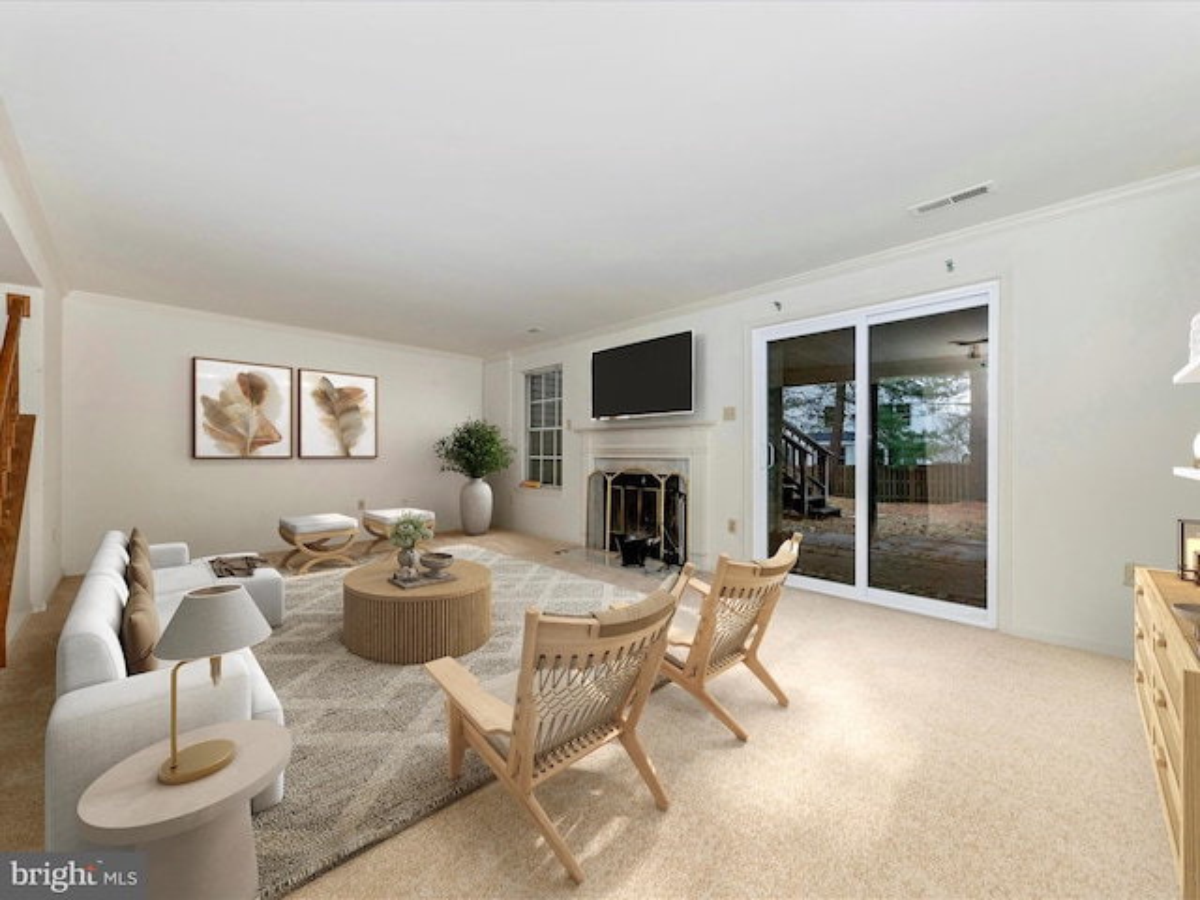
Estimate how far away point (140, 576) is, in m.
2.426
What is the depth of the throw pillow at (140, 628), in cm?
175.1
